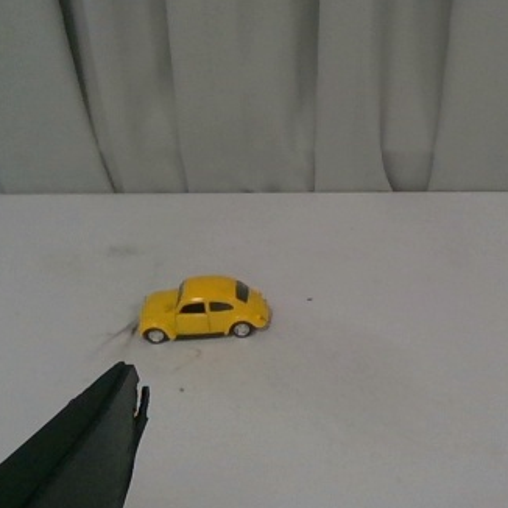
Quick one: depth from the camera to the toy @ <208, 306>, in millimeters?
It's roughly 464 mm from the lens.
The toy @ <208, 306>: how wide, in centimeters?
About 4.6 cm, judging by the image.
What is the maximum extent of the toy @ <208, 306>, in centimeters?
It's about 9.4 cm long.
